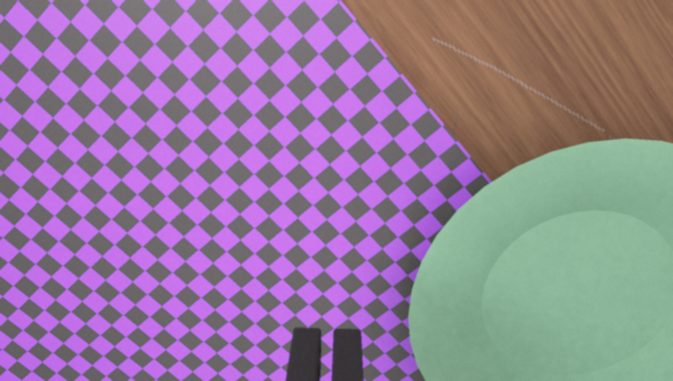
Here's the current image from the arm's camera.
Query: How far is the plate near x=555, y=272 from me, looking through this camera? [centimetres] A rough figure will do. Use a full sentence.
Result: The z-distance from the camera to the plate near x=555, y=272 is 20 centimetres.
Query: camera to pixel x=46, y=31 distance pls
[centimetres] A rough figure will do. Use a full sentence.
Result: The image puts pixel x=46, y=31 at a depth of 17 centimetres.
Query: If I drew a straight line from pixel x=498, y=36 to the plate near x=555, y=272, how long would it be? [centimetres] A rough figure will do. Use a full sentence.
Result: The straight-line distance between pixel x=498, y=36 and the plate near x=555, y=272 is 10 centimetres.
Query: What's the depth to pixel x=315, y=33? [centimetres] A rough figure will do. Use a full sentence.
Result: The distance between the lens and pixel x=315, y=33 is 17 centimetres.
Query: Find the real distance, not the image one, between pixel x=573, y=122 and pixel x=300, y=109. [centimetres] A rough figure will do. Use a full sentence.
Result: distance from pixel x=573, y=122 to pixel x=300, y=109 is roughly 10 centimetres
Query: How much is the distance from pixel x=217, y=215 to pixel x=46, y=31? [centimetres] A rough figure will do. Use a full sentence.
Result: Pixel x=46, y=31 lies at a distance from pixel x=217, y=215 of about 9 centimetres.
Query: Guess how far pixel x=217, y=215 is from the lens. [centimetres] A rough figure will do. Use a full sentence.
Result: Looking through the camera, pixel x=217, y=215 is about 20 centimetres away.
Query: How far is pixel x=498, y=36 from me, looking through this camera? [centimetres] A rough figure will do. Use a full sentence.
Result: The distance from the camera to pixel x=498, y=36 is 17 centimetres.
